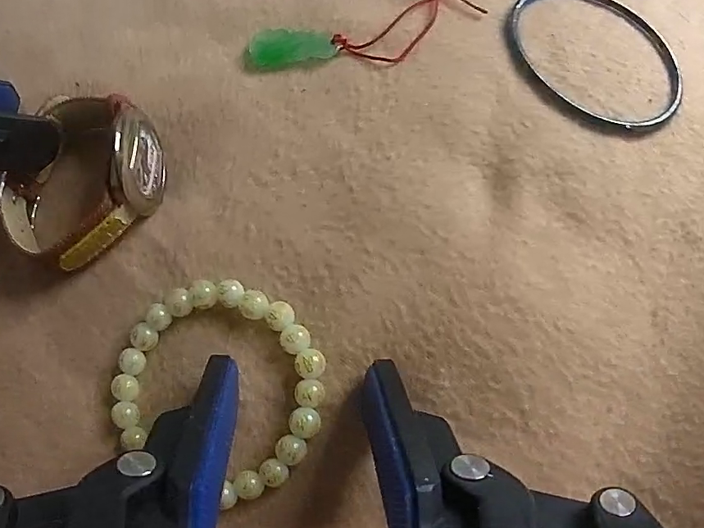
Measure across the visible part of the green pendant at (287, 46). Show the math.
True size ≈ 3.0 cm
Opposite edges: (246, 55), (331, 38)
Size in pixels = √((331 - 246)² + (55 - 38)²) = 87 px
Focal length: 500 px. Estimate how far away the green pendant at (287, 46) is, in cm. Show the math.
Depth = focal length × true size / size in pixels = 500 × 3.0 / 87 = 17.2 cm
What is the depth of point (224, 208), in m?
0.146
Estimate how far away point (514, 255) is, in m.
0.128
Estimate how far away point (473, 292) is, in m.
0.126
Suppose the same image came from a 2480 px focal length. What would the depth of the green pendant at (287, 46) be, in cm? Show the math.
Depth = focal length × true size / size in pixels = 2480 × 3.0 / 87 = 85.5 cm
